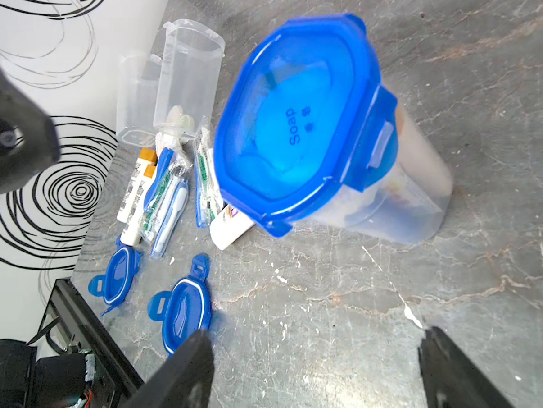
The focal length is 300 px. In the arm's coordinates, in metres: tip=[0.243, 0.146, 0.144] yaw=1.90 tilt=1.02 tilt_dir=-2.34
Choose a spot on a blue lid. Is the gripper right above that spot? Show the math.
Blue lid: pixel (305, 137)
Spot straight below the gripper: (442, 326)
Offset right in the picture ≈ 0.000 m
Offset up in the picture ≈ 0.065 m
Picture right, in the arm's axes = (cos(yaw), sin(yaw)) = (cos(1.90), sin(1.90)) = (-0.323, 0.946)
Picture up, in the arm's axes = (-sin(yaw), cos(yaw)) = (-0.946, -0.323)
Move = offset right × picture right + offset up × picture up = 0.000 × (-0.323, 0.946) + 0.065 × (-0.946, -0.323) = (-0.061, -0.021) m
Target = tip + move = (0.243, 0.146) + (-0.061, -0.021) = (0.182, 0.125) m
Distance to move = √((-0.061)² + (-0.021)²) = 0.065 m
Lined up (within 0.02 m)? 0.065 ≥ 0.02, so no
